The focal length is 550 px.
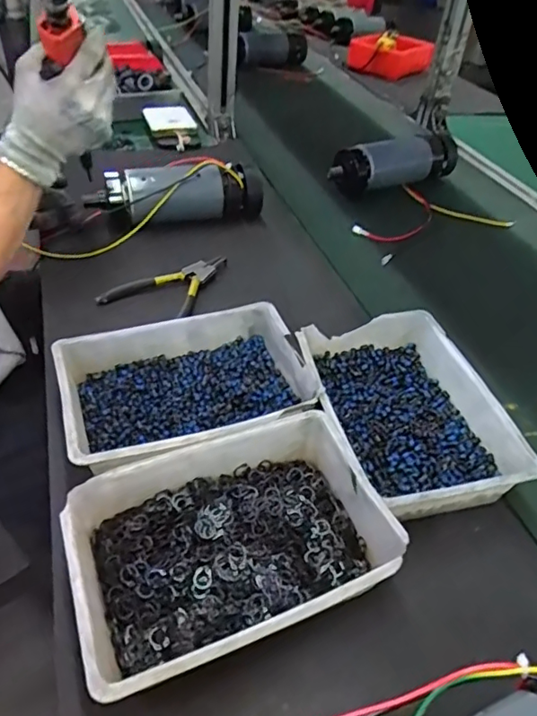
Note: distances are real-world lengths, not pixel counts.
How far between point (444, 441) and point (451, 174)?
648mm

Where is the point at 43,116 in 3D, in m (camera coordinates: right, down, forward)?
(-0.209, -0.224, 0.507)

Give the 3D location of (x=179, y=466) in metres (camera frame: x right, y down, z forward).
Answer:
(-0.065, 0.079, 0.400)

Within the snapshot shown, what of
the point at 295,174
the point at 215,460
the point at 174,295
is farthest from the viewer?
the point at 295,174

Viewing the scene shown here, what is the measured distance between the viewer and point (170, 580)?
1.189 ft

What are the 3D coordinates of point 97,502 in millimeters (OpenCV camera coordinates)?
(-120, 101, 382)

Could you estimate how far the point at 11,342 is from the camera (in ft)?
2.78

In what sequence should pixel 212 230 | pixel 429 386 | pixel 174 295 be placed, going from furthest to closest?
1. pixel 212 230
2. pixel 174 295
3. pixel 429 386

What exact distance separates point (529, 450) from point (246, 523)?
225 millimetres

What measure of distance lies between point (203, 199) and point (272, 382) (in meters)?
0.33

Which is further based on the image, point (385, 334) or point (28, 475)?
point (28, 475)

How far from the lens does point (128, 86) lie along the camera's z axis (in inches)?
39.95

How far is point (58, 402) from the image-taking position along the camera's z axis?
43.4 centimetres

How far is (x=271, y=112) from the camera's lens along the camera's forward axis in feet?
4.48

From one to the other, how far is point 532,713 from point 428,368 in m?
0.31

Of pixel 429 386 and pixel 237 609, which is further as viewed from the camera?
pixel 429 386

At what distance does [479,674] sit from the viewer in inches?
12.04

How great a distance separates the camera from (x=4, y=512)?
28.92 inches

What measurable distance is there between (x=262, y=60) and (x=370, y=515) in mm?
1407

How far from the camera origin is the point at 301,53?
1.49 meters

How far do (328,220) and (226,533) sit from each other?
0.56 meters

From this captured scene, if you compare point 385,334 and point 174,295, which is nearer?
point 385,334

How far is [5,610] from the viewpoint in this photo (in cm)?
99.2
